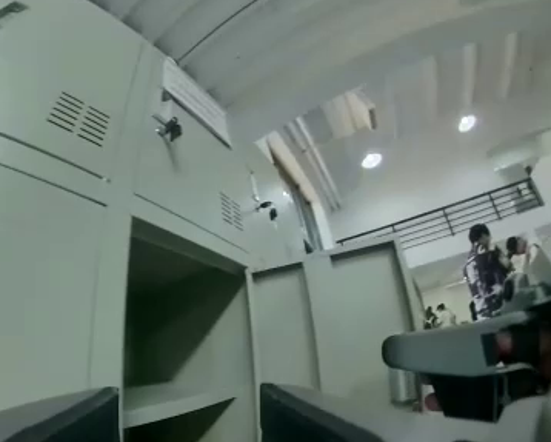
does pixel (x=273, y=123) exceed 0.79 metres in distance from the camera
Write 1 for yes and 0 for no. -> 1
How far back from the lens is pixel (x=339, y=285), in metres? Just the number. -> 0.378
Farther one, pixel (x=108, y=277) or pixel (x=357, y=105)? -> pixel (x=357, y=105)
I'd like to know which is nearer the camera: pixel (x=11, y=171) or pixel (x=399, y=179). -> pixel (x=11, y=171)
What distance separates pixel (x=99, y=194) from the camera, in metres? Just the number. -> 0.188
